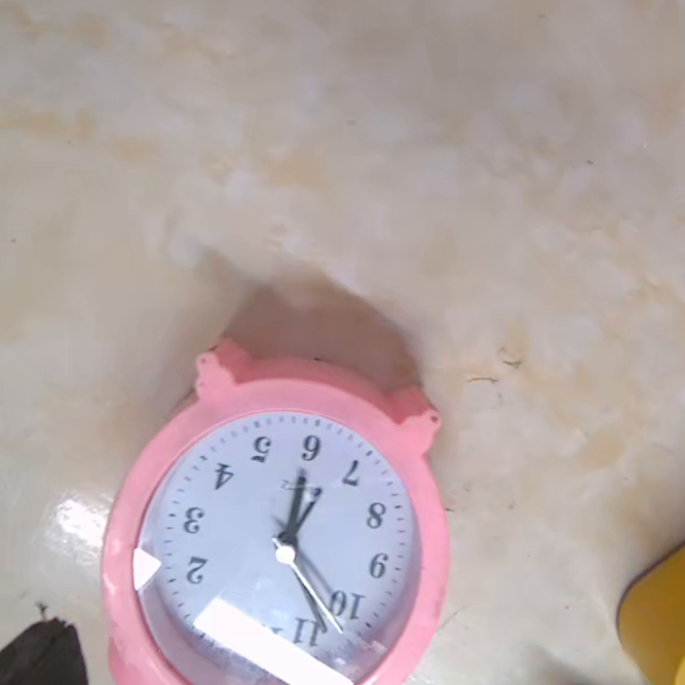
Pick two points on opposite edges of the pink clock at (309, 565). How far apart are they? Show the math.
Physical size ≈ 10.3 cm
Edges: (109, 522), (444, 595)
Apparent size = √((444 - 109)² + (595 - 522)²) = 343 px
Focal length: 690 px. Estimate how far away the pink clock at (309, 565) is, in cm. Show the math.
Distance = focal length × physical size / apparent size = 690 × 10.3 / 343 = 20.7 cm
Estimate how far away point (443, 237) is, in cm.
25.0
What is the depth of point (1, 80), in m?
0.234
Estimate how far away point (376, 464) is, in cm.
21.3
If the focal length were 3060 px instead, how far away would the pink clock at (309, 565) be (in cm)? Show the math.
Distance = focal length × physical size / apparent size = 3060 × 10.3 / 343 = 91.9 cm
